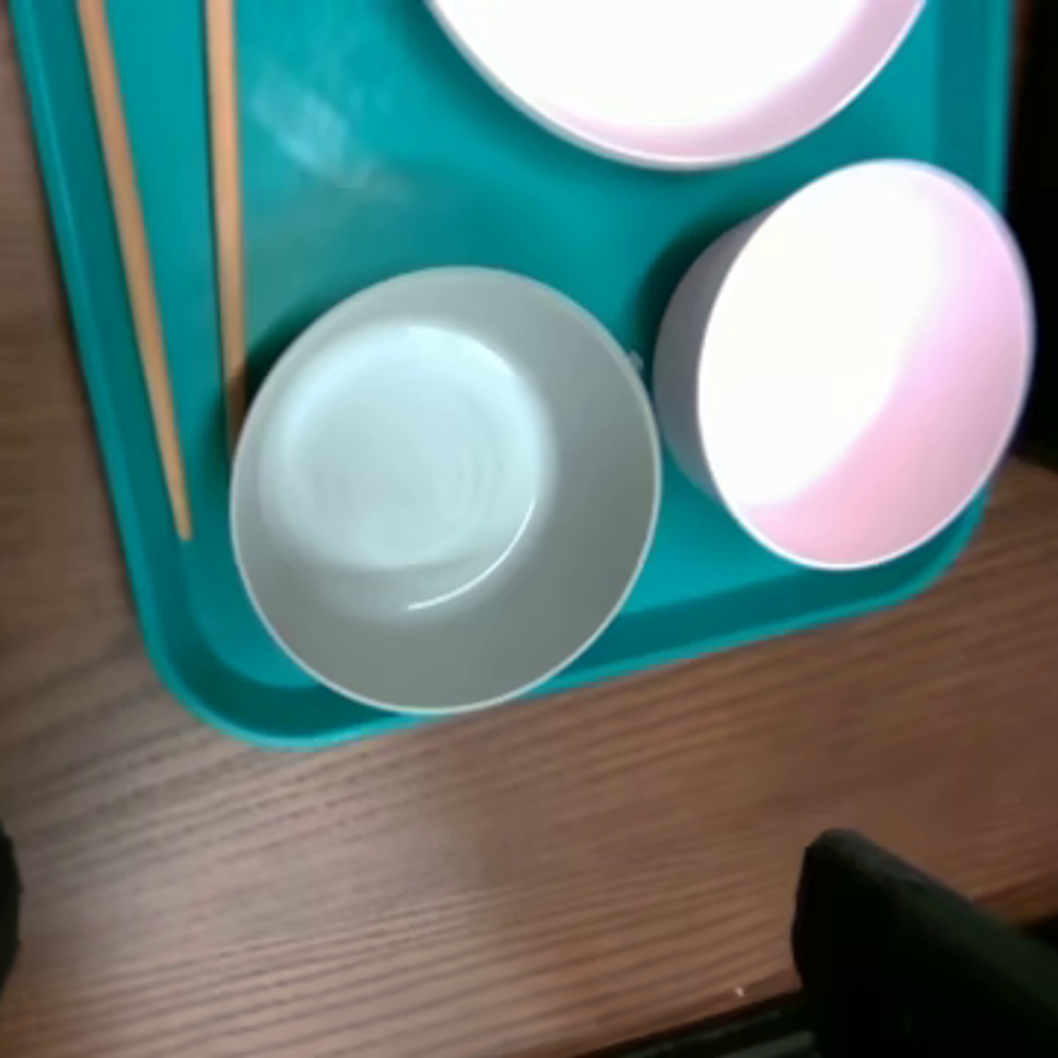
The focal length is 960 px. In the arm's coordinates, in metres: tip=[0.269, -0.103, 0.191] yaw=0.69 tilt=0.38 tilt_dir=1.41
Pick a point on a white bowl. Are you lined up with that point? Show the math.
White bowl: pixel (686, 83)
Going straight down, the gripper lands at: (213, 507)
Gap right in the image ~ 0.145 m
Gap up in the image ~ 0.128 m
Image right, in the arm's axes = (cos(yaw), sin(yaw)) = (cos(0.69), sin(0.69)) = (0.771, 0.637)
Image up, in the arm's axes = (-sin(yaw), cos(yaw)) = (-0.637, 0.771)
Move = gap right * image right + gap up * image up = 0.145 * (0.771, 0.637) + 0.128 * (-0.637, 0.771) = (0.030, 0.191) m
Target = tip + move = (0.269, -0.103) + (0.030, 0.191) = (0.299, 0.088) m
Length of the move = sqrt(0.030**2 + 0.191**2) = 0.193 m
Lined up (within 0.02 m)? 0.193 >= 0.02, so no
